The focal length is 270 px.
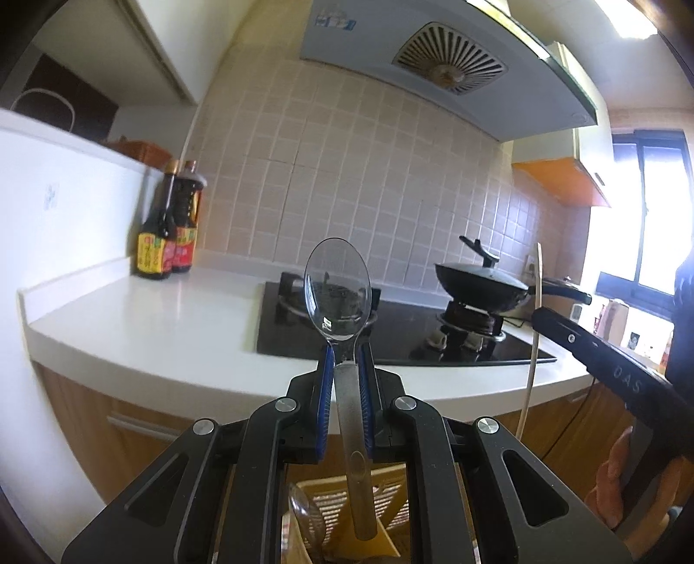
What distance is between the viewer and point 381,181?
832 millimetres

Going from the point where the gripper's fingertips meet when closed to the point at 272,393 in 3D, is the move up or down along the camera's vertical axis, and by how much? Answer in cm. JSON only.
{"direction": "down", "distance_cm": 7.3}

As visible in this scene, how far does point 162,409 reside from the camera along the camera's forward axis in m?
0.217

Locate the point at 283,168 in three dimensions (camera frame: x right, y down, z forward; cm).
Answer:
(-19.4, -36.5, 74.3)

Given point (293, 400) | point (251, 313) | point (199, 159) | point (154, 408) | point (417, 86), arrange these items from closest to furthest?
point (293, 400) < point (154, 408) < point (251, 313) < point (199, 159) < point (417, 86)

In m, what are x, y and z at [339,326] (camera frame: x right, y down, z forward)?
(-0.004, 0.020, 0.137)

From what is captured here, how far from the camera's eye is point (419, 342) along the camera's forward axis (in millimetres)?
498

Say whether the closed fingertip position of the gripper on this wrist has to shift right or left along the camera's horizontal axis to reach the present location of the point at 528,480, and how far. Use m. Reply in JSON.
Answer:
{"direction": "right", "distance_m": 0.046}

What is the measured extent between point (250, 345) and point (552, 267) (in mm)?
1530

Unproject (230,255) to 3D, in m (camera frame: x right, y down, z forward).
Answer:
(-0.355, -0.098, 0.753)

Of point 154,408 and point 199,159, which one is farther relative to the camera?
point 199,159

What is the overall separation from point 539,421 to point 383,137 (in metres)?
0.962

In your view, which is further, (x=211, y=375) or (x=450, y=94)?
(x=450, y=94)

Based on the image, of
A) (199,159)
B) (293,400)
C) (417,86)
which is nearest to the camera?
(293,400)

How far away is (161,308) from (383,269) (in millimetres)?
698

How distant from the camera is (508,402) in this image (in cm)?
36.0

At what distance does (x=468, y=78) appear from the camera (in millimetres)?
593

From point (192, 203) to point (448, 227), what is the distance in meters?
0.856

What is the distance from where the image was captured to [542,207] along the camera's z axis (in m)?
1.055

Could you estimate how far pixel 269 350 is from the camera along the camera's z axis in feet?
1.092

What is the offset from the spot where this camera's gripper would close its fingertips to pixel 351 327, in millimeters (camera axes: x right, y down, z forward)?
(2, -14, 9)

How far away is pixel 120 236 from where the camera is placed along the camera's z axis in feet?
1.350

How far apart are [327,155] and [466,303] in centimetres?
60.7

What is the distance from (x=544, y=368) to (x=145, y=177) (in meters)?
1.030

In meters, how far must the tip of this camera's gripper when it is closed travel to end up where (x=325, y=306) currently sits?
0.029

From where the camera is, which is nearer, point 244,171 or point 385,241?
point 244,171

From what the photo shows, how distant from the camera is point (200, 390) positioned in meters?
0.224
